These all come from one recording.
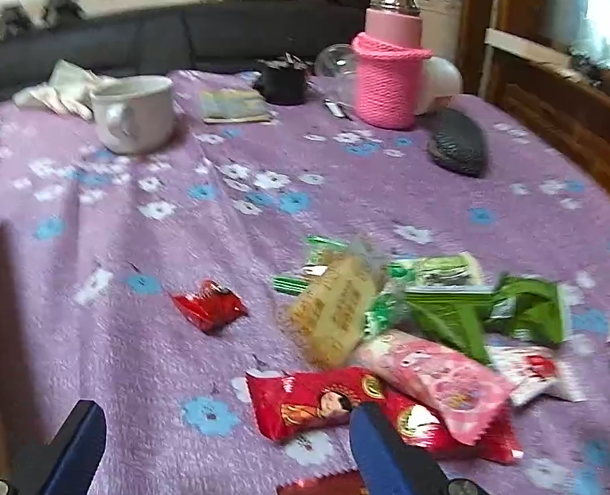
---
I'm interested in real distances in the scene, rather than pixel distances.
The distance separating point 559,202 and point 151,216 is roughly 407 mm.
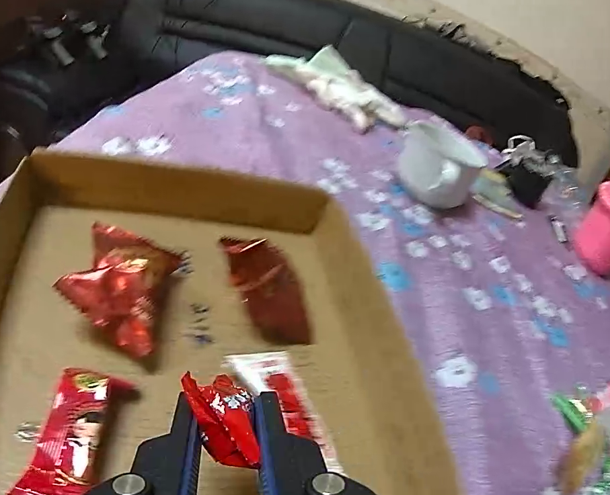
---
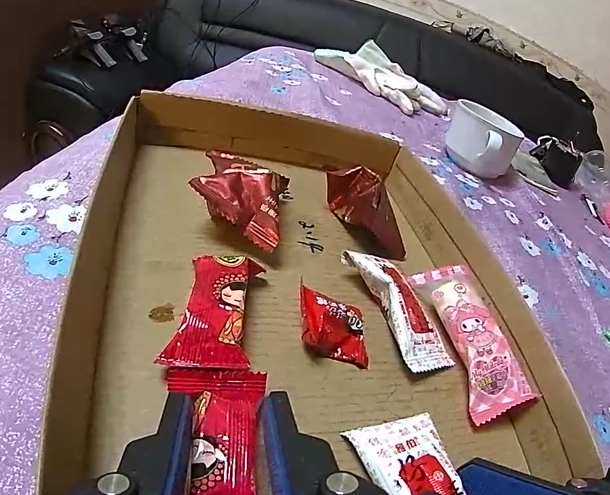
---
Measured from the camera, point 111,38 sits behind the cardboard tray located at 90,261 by 980 mm.
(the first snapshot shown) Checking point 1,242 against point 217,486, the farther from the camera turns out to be point 1,242.
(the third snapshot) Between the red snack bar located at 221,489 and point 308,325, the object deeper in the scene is point 308,325.
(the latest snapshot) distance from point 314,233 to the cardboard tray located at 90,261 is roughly 132 mm
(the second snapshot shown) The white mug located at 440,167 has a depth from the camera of 370 mm.
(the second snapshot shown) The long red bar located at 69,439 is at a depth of 122 mm.
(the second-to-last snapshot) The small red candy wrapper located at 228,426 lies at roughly 103 mm from the camera.
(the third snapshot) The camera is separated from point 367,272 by 203 mm.
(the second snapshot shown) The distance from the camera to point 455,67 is 1347 mm.
